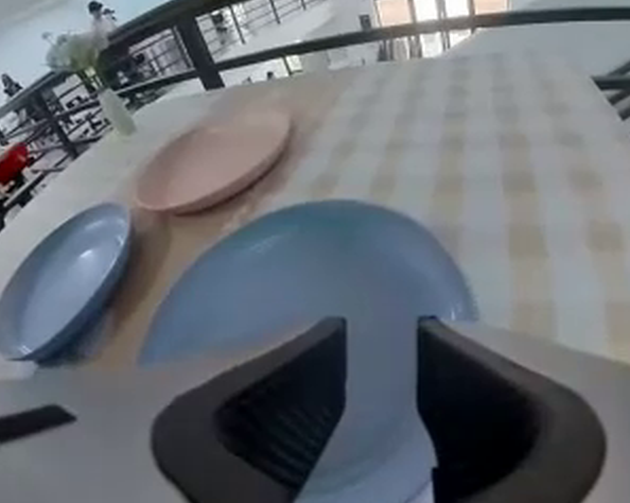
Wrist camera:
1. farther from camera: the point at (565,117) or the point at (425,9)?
the point at (425,9)
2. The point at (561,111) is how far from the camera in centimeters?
roughly 29.2 cm
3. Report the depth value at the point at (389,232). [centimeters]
roughly 25.3 cm
